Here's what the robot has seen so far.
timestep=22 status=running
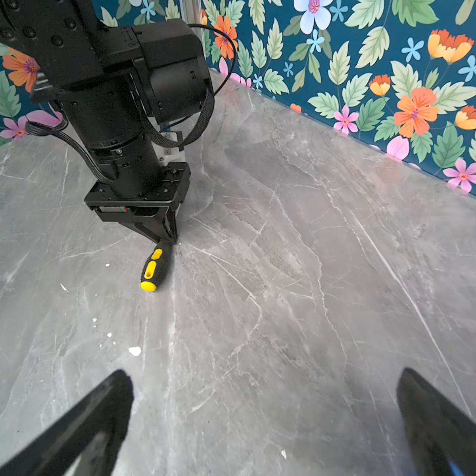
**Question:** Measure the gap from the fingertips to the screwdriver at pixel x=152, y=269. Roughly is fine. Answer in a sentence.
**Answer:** The distance from the fingertips to the screwdriver at pixel x=152, y=269 is 0.26 metres.

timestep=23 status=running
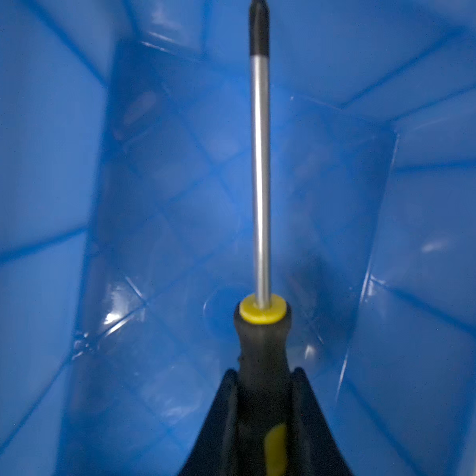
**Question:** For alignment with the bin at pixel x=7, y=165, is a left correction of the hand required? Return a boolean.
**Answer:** true

